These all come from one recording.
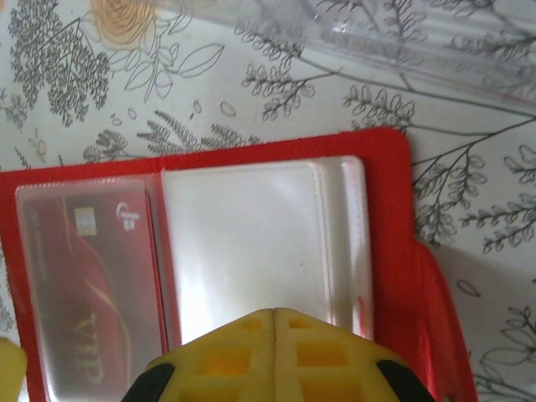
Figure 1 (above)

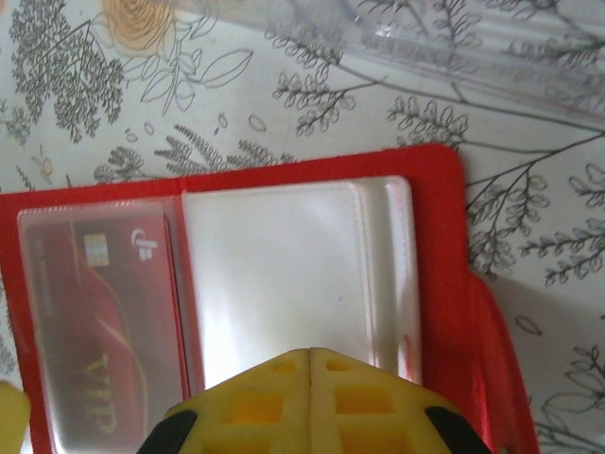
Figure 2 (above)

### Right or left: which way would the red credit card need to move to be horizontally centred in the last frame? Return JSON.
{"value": "right"}

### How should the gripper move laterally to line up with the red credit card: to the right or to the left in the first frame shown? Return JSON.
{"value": "left"}

